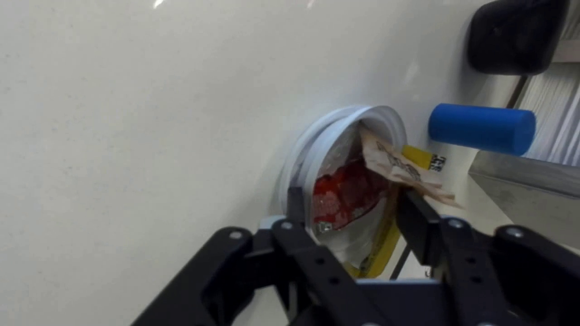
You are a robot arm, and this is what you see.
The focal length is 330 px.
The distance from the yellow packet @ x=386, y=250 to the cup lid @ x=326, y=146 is 8 cm.
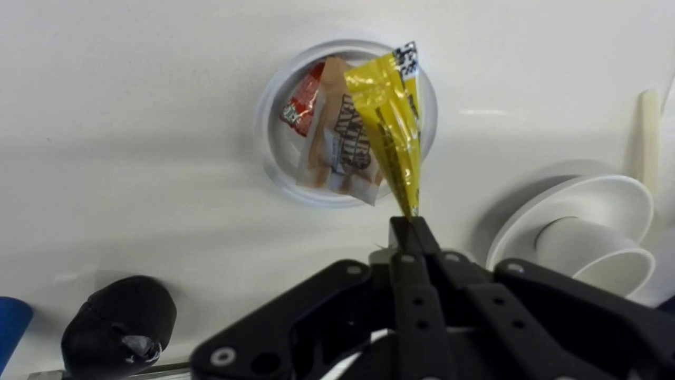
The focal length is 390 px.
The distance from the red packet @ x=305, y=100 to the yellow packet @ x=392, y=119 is 6 cm.
